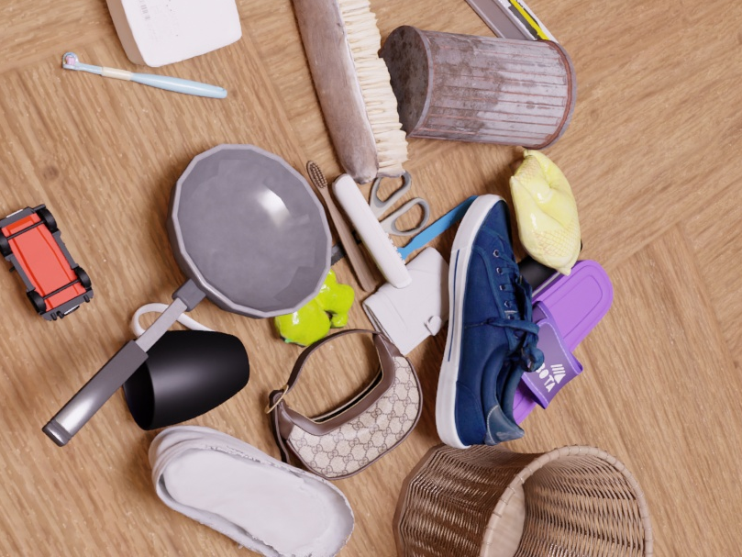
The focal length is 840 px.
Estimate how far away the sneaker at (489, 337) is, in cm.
93.3
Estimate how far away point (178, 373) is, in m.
0.75
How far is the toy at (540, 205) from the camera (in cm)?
102.0
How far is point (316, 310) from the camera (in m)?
0.87
